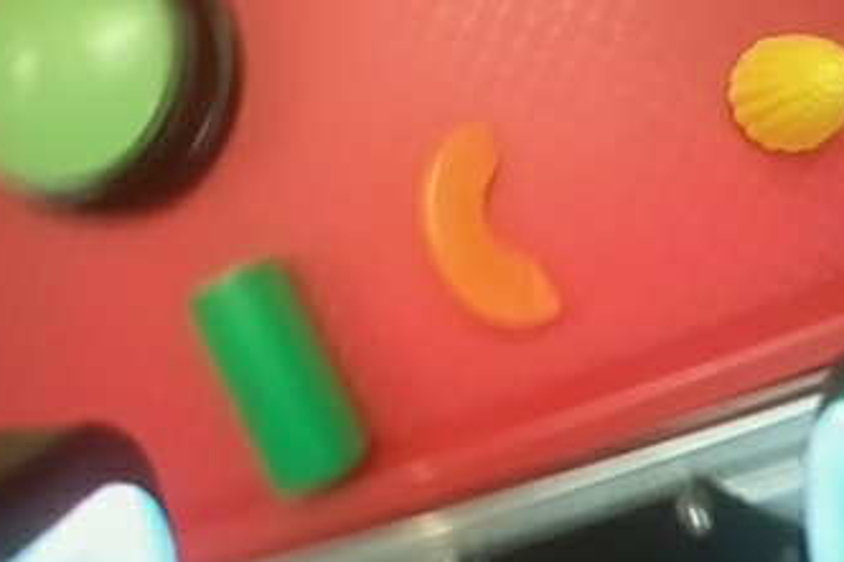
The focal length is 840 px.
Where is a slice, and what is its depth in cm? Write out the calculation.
Pixel: (481, 225)
Edges: (440, 143), (517, 329)
Apparent span = sqrt((517 - 440)^2 + (329 - 143)^2) = 201 px
Real span ≈ 5.6 cm
Distance from the camera = focal length * real span / apparent span = 840 * 5.6 / 201 = 23.4 cm
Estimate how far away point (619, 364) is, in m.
0.237
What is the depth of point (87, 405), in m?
0.249
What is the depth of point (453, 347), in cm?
24.2
